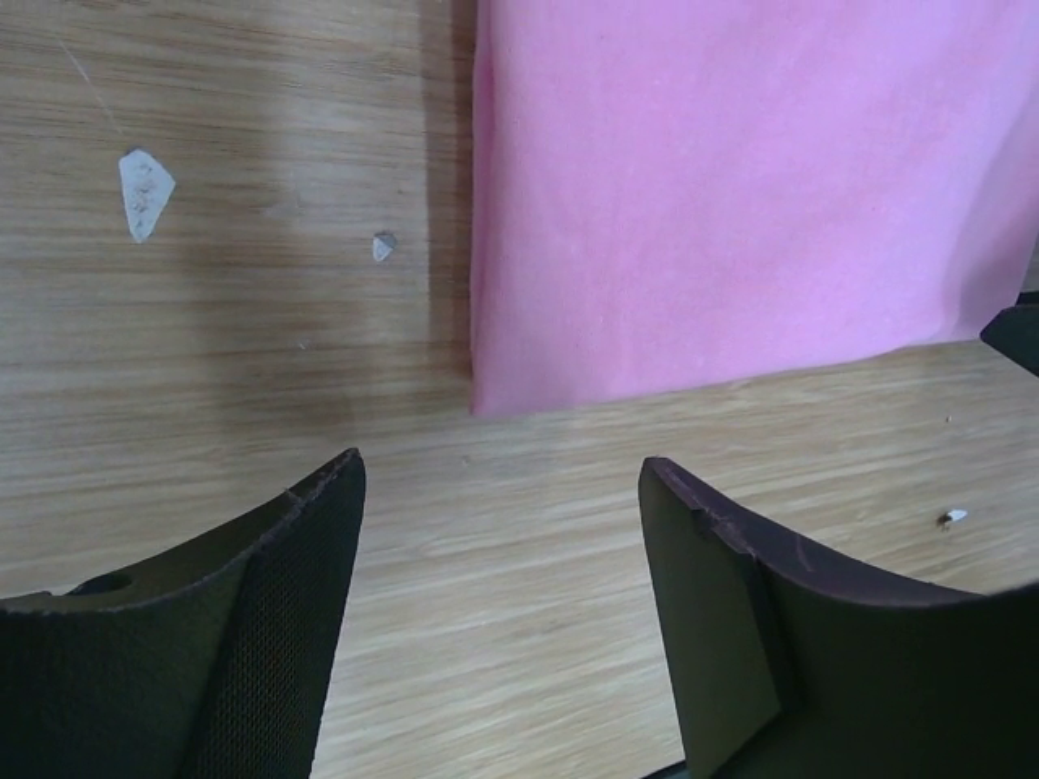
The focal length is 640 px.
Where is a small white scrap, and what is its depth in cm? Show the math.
Location: (150, 185)
Edge pixels: (143, 152), (154, 225)
Span in the image = √((154 - 143)² + (225 - 152)²) = 74 px
True span ≈ 1.4 cm
Distance = focal length × true span / span in the image = 640 × 1.4 / 74 = 12.1 cm
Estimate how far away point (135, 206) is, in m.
0.12
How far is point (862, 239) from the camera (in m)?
0.19
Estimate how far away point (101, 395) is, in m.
0.13
